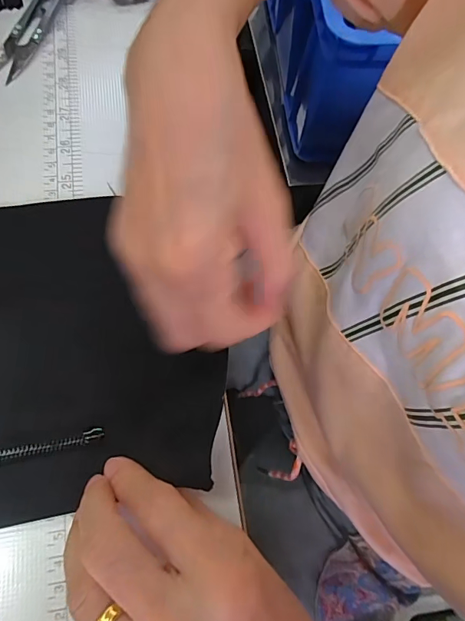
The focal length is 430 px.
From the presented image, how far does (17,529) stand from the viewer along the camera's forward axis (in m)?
0.196

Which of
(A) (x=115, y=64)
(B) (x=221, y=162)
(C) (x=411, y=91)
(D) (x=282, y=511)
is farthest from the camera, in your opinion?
(D) (x=282, y=511)

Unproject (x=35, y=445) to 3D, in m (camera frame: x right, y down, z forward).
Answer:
(-0.093, 0.063, 0.204)

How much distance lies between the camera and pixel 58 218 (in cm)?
24.1

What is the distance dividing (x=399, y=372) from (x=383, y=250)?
0.066m

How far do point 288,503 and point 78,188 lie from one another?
1.082ft

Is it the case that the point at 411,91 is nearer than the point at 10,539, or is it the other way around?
the point at 10,539

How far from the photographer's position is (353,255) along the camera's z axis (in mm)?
253

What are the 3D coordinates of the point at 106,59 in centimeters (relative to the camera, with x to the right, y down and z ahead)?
(-8.7, -17.3, 28.4)

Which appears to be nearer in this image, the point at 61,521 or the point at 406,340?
the point at 61,521

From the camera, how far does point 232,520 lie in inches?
8.15

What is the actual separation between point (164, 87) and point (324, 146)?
1.510 ft

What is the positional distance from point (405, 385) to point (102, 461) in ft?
0.516

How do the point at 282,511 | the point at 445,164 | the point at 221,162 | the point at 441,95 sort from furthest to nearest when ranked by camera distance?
the point at 282,511 > the point at 441,95 > the point at 445,164 > the point at 221,162

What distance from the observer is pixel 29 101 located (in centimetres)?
26.4

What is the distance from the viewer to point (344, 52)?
1.366ft

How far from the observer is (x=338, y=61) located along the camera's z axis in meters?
0.427

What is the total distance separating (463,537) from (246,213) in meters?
0.201

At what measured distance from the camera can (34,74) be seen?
0.887 feet

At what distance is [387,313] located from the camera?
0.756ft

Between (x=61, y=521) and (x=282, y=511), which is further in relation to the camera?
(x=282, y=511)

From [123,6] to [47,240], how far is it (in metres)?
0.196

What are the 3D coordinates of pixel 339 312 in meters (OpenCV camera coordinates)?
(0.066, 0.000, 0.268)
